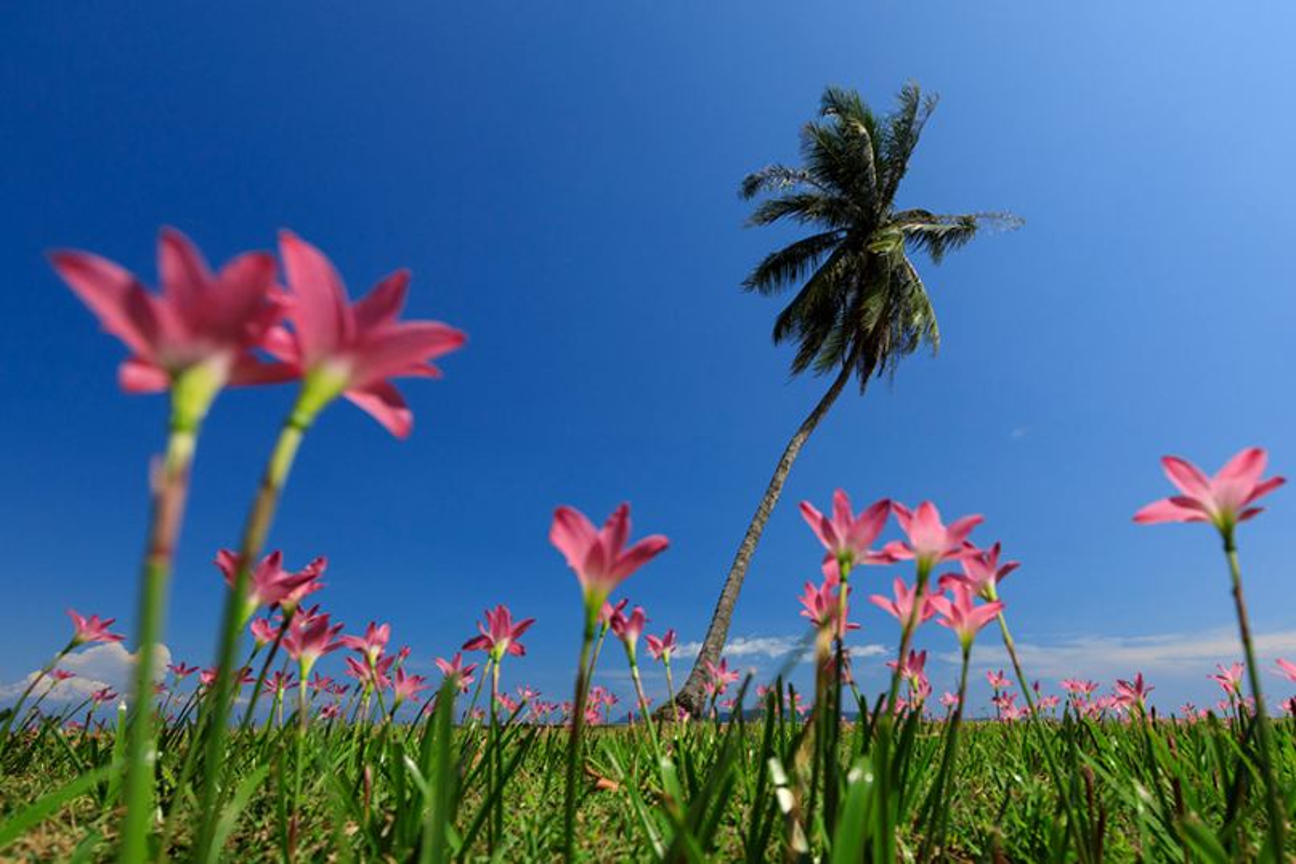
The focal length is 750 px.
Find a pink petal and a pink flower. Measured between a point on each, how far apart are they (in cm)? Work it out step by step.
Pink petal: pixel (315, 298), depth ≈ 19.9 cm
Pink flower: pixel (182, 314), depth ≈ 18.1 cm
Difference across the image ≈ 2.5 cm
Depth difference = 19.9 - 18.1 = 1.8 cm
Total distance = √(difference across the image² + depth difference²) = √(2.5² + 1.8²) = 3.1 cm
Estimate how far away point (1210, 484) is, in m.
0.291
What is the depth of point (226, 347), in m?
0.185
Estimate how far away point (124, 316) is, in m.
0.177
